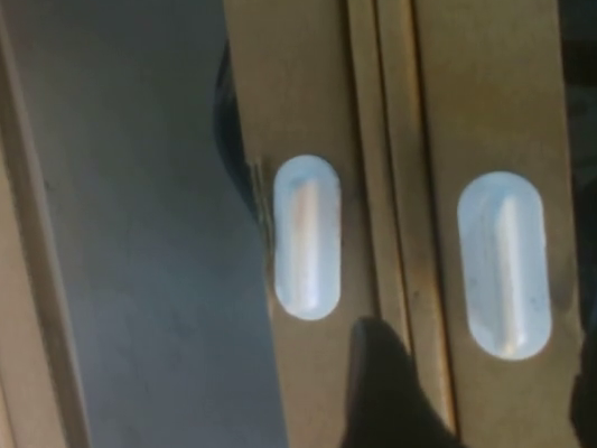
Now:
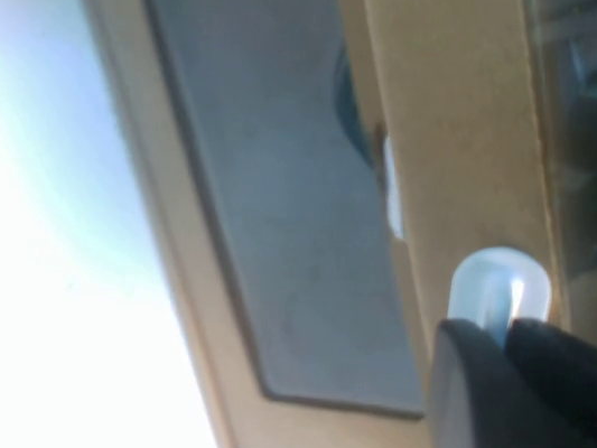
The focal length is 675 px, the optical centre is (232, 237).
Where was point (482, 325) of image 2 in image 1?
moved
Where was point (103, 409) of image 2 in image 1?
out of view
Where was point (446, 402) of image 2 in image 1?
on the gripper
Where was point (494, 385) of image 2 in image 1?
on the gripper
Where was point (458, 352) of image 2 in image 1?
on the gripper
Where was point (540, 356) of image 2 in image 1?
on the gripper
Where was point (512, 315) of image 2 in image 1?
moved
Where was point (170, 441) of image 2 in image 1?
out of view
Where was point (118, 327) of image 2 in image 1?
out of view
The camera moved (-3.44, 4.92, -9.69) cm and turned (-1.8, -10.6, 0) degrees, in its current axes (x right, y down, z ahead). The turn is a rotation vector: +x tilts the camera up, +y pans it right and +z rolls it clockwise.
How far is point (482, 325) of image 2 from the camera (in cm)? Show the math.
Same point in image 1: it moved, so can't triangulate
Depth ≈ 11.2 cm
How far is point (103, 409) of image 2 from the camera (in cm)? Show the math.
Same point in image 1: out of view, so can't triangulate
Depth ≈ 27.9 cm
